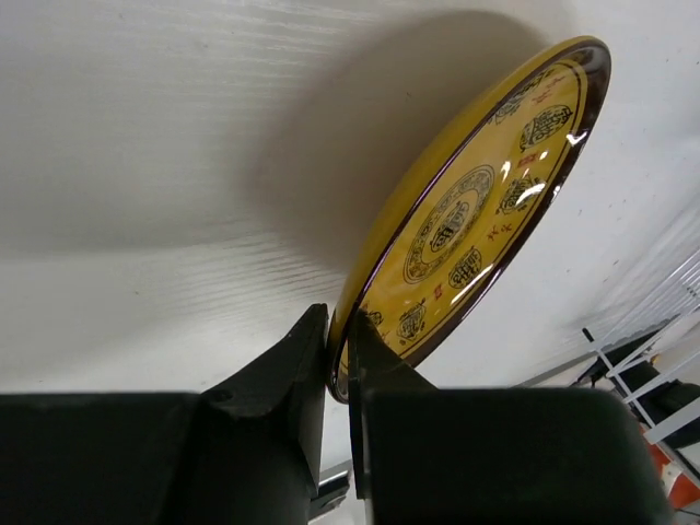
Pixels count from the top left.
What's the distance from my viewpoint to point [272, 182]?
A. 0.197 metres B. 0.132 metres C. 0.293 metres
B

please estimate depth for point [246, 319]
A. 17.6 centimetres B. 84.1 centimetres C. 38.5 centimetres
A

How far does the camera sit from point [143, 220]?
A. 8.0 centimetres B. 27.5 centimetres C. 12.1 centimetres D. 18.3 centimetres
C

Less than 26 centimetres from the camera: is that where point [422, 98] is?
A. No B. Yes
B

